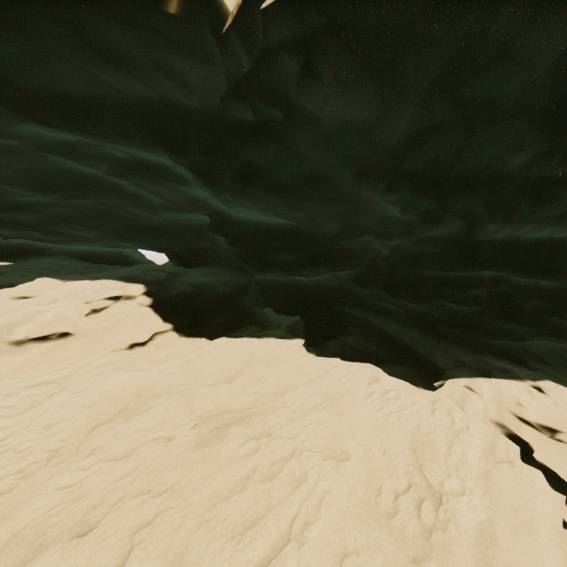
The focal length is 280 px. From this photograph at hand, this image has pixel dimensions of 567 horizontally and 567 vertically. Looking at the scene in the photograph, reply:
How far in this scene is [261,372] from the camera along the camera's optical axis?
20.4 ft

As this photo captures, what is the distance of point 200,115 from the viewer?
643cm

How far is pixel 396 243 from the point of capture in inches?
389

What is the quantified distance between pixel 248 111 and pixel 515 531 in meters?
7.26

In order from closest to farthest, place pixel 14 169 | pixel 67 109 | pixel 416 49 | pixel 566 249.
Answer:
pixel 416 49, pixel 67 109, pixel 566 249, pixel 14 169

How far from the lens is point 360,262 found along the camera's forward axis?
1160 centimetres

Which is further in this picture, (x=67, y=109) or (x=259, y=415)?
(x=67, y=109)

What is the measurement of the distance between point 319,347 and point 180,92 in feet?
39.9

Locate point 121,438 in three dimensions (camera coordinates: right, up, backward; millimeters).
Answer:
(-2201, -2105, -3859)

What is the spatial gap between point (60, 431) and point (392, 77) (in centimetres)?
739

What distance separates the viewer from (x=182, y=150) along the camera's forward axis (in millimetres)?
6914

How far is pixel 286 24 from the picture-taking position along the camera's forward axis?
4301 mm

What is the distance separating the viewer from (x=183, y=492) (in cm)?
279

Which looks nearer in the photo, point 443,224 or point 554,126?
point 554,126

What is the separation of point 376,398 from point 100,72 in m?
7.91

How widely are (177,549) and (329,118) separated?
6503 millimetres

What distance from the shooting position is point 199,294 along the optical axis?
926cm

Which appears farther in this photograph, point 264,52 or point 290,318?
point 290,318

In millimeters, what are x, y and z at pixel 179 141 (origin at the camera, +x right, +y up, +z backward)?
(-2487, 3397, -6773)

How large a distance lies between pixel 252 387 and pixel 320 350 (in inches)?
320

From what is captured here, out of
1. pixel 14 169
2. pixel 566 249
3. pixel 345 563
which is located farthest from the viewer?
pixel 14 169

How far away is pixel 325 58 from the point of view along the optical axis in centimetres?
443

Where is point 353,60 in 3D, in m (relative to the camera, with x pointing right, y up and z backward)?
(1.08, 3.43, -4.37)
